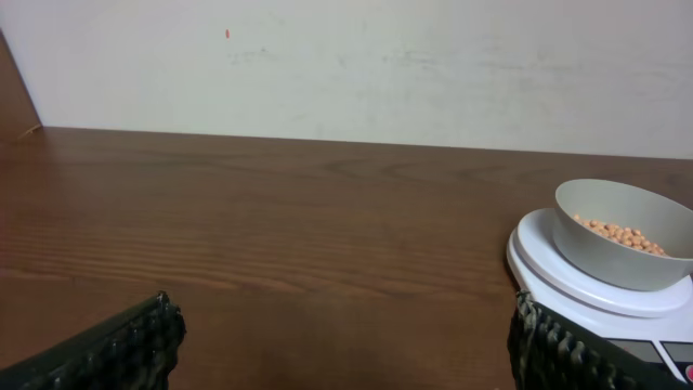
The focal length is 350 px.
Is it a move to the right to line the TCP up with the bowl near column 606, row 255? Yes.
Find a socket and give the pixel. This image doesn't seem to have a socket in it.
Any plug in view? No.
